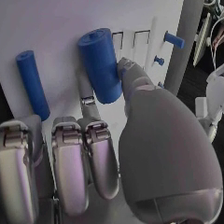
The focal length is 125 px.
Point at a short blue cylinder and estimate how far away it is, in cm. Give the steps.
Position in the image: (99, 64)
Endpoints: (85, 70), (116, 63)
Size in pixels = √((116 − 85)² + (70 − 63)²) = 32 px
Physical size ≈ 3.2 cm
Depth = focal length × physical size / size in pixels = 125 × 3.2 / 32 = 12.5 cm
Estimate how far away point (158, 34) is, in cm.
23.0
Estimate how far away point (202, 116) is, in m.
0.319
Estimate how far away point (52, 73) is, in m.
0.106
